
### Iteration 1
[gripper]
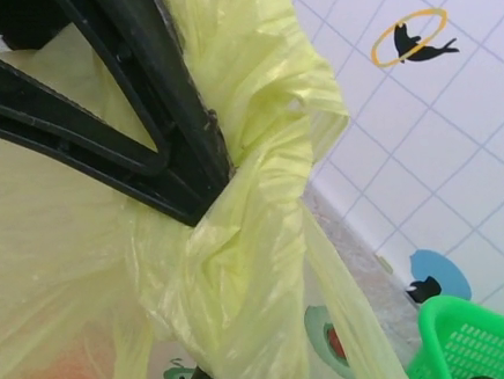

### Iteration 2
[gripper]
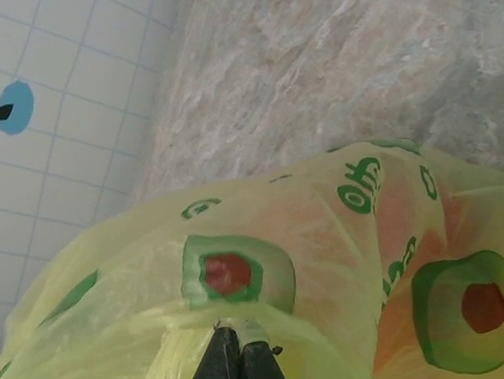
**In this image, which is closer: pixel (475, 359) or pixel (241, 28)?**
pixel (475, 359)

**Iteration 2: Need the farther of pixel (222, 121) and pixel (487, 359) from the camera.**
pixel (222, 121)

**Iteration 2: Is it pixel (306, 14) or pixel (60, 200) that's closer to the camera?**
pixel (306, 14)

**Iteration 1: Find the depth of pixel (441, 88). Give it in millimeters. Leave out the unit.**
576

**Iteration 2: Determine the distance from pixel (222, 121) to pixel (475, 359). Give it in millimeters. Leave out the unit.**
358

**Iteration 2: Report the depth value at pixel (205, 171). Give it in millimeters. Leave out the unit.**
517

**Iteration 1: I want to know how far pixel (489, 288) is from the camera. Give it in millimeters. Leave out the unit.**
553

